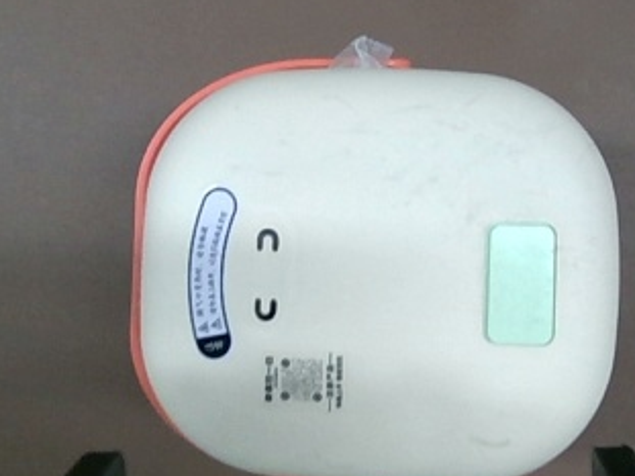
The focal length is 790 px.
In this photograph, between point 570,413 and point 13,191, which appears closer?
point 570,413

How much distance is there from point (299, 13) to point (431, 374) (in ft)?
0.907

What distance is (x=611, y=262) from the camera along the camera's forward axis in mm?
289

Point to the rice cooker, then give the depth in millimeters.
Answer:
(378, 274), 294 millimeters

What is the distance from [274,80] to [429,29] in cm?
19.1

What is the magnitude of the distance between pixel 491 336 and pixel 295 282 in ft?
0.247

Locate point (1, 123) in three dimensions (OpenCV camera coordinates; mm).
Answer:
(-201, -74, 526)

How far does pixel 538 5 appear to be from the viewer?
0.455m

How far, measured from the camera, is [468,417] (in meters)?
0.291

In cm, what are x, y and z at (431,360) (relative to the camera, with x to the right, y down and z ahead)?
(4.2, 4.5, 29.1)

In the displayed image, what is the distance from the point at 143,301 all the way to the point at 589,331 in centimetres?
17.2

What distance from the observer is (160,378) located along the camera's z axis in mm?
319

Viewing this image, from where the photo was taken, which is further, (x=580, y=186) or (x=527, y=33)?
(x=527, y=33)

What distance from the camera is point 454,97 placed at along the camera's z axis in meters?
0.295

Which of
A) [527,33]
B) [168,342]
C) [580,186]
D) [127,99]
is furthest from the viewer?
[127,99]

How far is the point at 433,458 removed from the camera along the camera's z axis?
0.977 feet

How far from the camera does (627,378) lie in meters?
0.450

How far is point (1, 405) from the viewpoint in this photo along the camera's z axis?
529 mm
